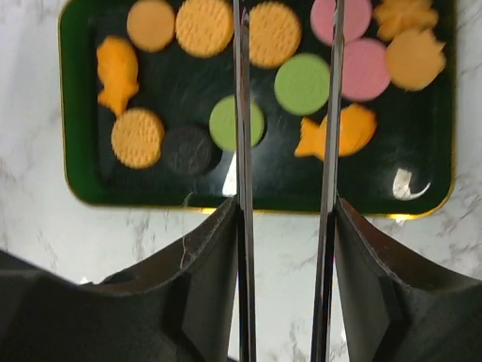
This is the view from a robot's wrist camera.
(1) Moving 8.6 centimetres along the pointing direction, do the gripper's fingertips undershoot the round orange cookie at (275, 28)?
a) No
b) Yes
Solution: b
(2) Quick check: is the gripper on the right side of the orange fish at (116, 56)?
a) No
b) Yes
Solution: b
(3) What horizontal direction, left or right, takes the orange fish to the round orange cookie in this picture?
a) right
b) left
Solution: a
